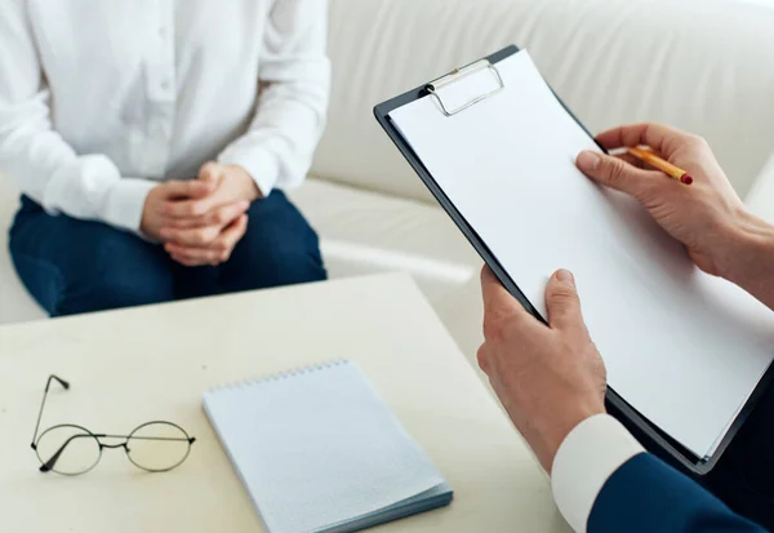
Question: How much is the width of the yellow pencil seen at (662, 165)?
Answer: Something like 7 mm.

Question: Next, the distance between the clipboard seen at (486, 254) and the eyeglasses seen at (90, 445).
Answer: It comes to 313 mm.

Question: how far away is the clipboard seen at (486, 254) from the camera in this shot
Answer: Estimated at 839 mm.

Question: Work out how long the eyeglasses is.
Answer: I make the eyeglasses about 111 mm.

Question: Longest side of the clipboard seen at (486, 254) — how long?
Answer: Approximately 314 mm.

